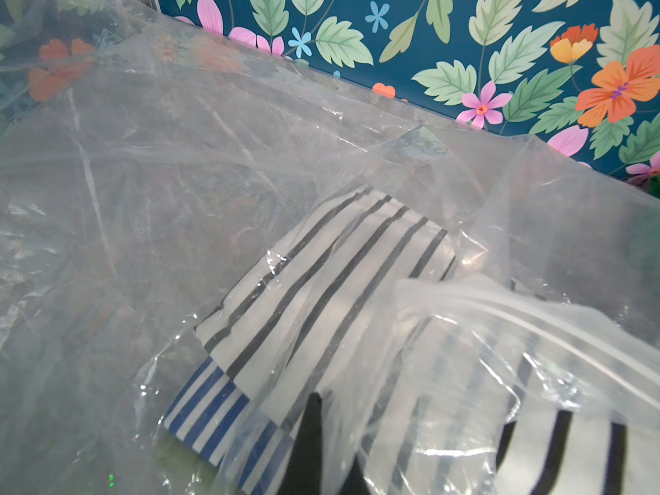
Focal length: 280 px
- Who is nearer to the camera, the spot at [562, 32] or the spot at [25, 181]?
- the spot at [25, 181]
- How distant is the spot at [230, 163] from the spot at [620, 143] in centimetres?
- approx. 46.9 cm
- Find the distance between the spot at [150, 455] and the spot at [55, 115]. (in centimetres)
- approx. 28.8 cm
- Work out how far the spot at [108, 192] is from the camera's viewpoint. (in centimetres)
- approx. 22.6 cm
